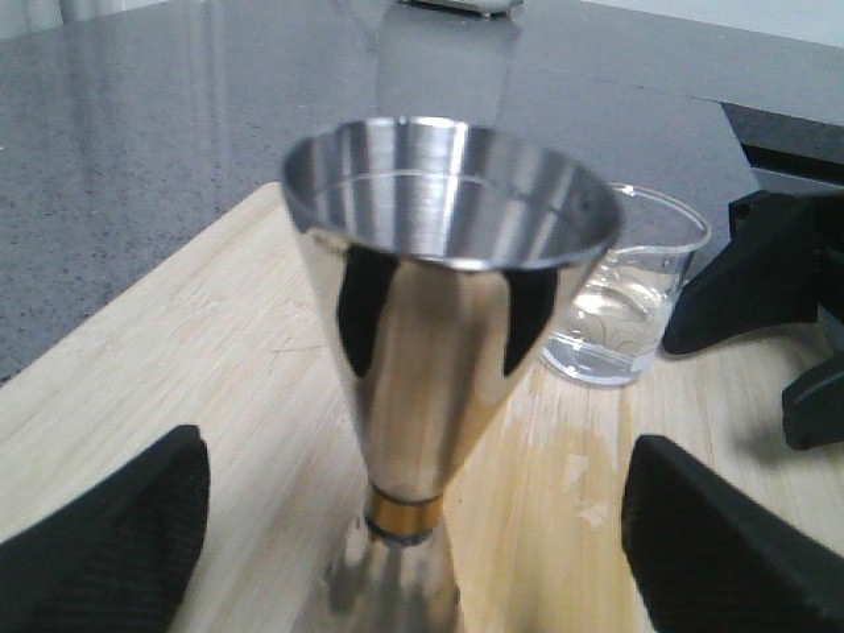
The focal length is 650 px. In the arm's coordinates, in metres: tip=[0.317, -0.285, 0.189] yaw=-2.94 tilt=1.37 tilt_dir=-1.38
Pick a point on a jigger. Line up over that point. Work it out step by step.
Jigger: at (435, 318)
Where the gripper would land: (416, 501)
Error right in the image ≈ -0.003 m
Error up in the image ≈ -0.019 m (as if seen from straight overhead; perspective puts the point's pixel above the landing spot)
Image right, in the arm's axes = (cos(yaw), sin(yaw)) = (cos(-2.94), sin(-2.94)) = (-0.980, -0.200)
Image up, in the arm's axes = (-sin(yaw), cos(yaw)) = (0.200, -0.980)
Move = error right * image right + error up * image up = -0.003 * (-0.980, -0.200) + (-0.019) * (0.200, -0.980) = (-0.001, 0.019) m
Target = tip + move = (0.317, -0.285) + (-0.001, 0.019) = (0.316, -0.266) m
Length of the move = sqrt((-0.001)^2 + 0.019^2) = 0.019 m
Lined up to begin with (within 0.02 m)? 0.019 < 0.02, so yes
